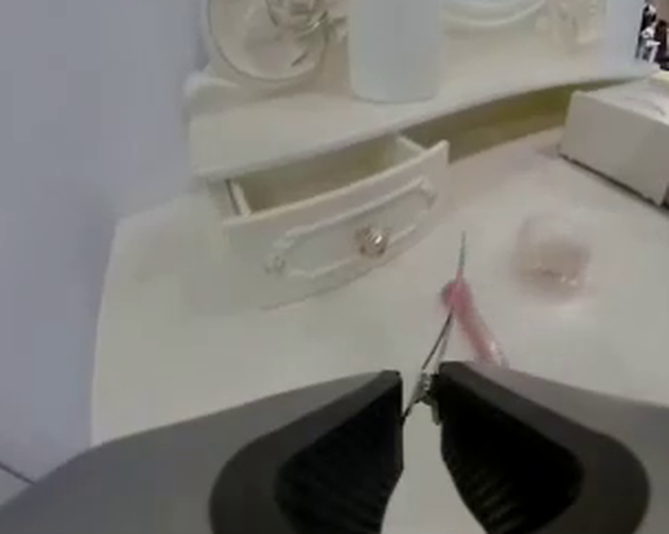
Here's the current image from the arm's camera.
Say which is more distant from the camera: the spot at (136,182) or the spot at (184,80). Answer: spot at (136,182)
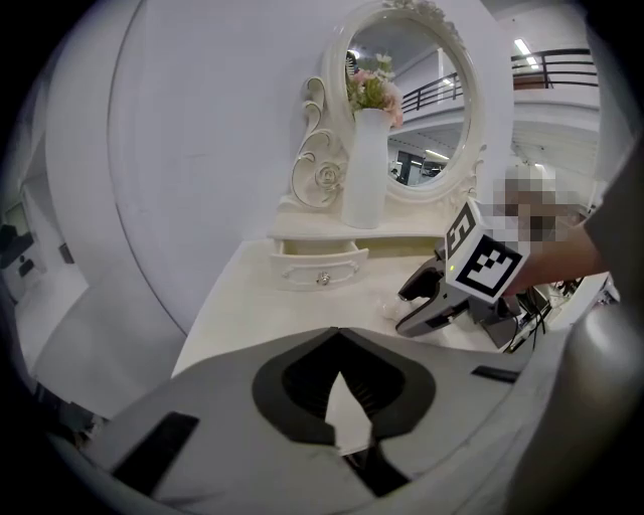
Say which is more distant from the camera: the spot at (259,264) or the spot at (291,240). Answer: spot at (259,264)
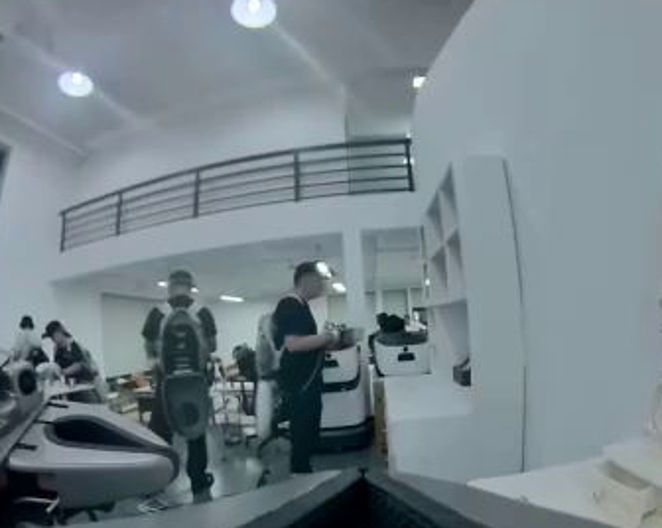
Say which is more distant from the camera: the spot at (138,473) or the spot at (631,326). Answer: spot at (631,326)
